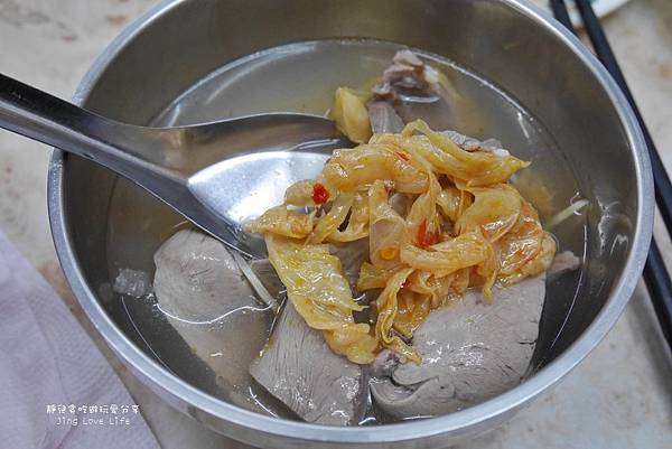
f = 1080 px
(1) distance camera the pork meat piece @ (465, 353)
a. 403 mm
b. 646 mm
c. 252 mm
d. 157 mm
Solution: c. 252 mm
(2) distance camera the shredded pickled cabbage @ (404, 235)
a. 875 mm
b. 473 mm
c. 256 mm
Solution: c. 256 mm
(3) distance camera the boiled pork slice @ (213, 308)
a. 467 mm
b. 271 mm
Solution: b. 271 mm
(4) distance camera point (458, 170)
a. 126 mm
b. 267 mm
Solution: b. 267 mm
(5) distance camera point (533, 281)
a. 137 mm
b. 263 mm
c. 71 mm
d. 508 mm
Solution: b. 263 mm
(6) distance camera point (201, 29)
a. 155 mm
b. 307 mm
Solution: b. 307 mm
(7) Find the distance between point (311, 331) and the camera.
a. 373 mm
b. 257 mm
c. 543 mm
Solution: b. 257 mm
